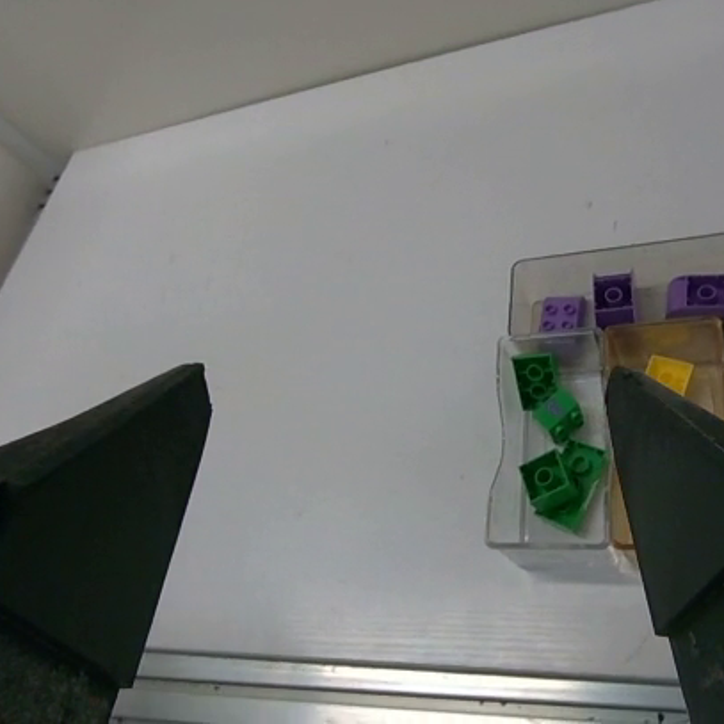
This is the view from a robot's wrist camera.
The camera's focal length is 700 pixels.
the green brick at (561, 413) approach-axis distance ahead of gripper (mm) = 186
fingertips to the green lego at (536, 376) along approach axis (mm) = 222
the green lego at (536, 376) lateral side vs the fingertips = right
